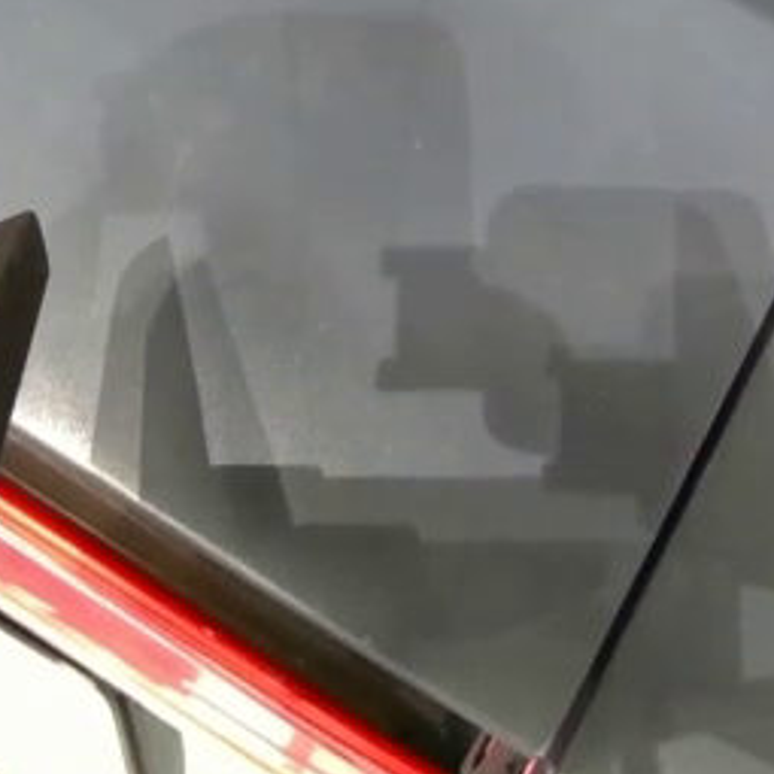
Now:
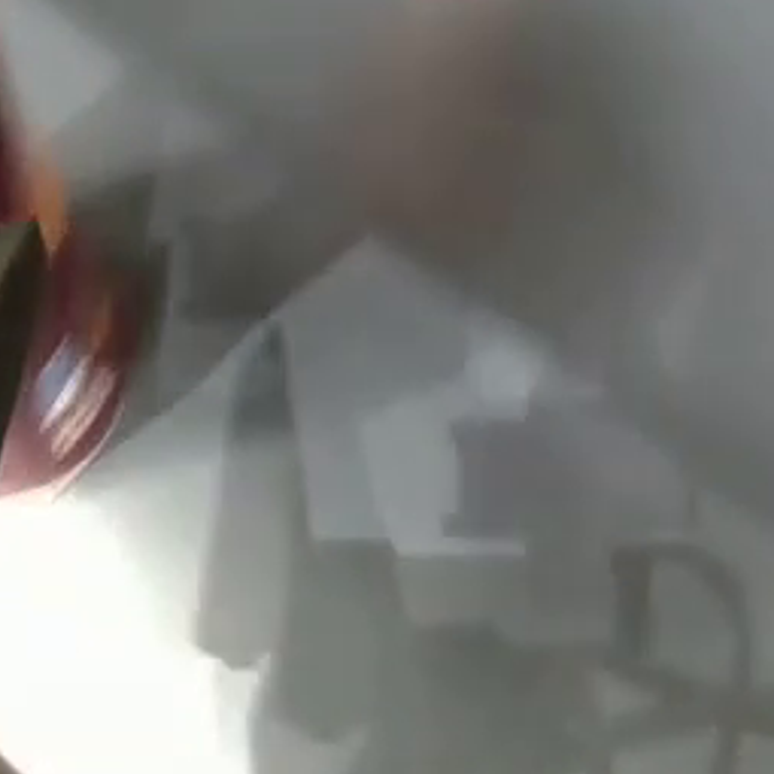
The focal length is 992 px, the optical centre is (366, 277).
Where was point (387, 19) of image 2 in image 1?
out of view
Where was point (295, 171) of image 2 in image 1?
out of view
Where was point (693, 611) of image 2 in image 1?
out of view
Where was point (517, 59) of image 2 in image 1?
out of view
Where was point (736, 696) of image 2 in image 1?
[474, 58]
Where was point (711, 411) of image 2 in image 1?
out of view
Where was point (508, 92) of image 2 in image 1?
out of view
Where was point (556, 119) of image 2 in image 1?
out of view
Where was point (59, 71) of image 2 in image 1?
out of view
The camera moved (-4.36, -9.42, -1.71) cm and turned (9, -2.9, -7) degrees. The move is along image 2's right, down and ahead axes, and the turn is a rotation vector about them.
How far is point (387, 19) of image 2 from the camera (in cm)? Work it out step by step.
Match in image 1: out of view, so can't triangulate
Estimated depth ~ 27.1 cm
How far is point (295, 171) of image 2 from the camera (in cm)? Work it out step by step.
Match in image 1: out of view, so can't triangulate
Estimated depth ~ 24.8 cm
